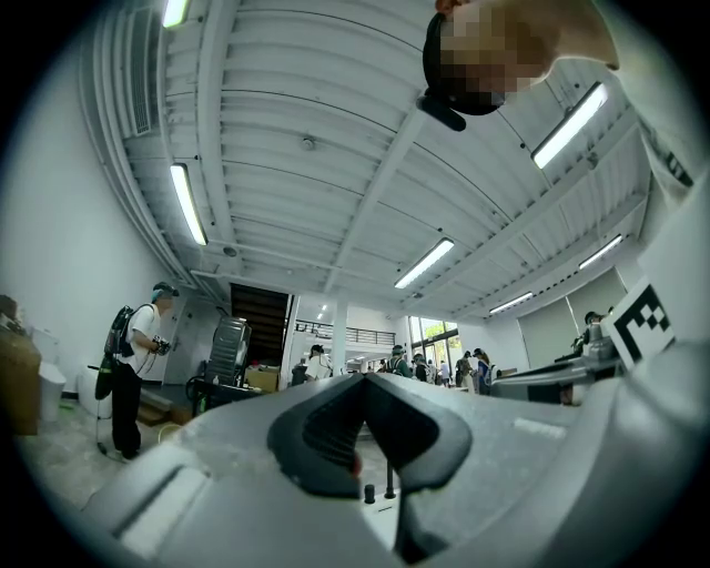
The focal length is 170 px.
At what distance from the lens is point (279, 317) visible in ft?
11.298

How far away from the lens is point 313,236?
214.2 cm

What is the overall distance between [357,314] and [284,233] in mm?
3279

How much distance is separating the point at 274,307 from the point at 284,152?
295.0 cm

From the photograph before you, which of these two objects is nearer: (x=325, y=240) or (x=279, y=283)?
(x=325, y=240)

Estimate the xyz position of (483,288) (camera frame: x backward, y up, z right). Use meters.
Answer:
(-3.195, -0.010, 2.730)

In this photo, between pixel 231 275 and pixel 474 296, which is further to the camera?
pixel 474 296

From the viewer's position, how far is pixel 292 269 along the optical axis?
2776mm

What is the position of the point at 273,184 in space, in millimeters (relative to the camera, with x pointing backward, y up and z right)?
(-1464, 1084, -894)

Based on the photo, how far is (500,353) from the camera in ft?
13.023

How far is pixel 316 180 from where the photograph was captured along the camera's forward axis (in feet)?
4.808

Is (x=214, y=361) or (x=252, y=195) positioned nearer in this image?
(x=252, y=195)

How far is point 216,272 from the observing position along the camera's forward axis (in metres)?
2.518

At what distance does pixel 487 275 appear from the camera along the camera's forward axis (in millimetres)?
2769

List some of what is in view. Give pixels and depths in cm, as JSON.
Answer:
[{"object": "ribbed ceiling", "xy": [332, 166], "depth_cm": 135.5}]

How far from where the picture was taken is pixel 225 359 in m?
2.148

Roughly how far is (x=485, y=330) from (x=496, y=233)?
4.120 meters

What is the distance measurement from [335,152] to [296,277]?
2.243 meters
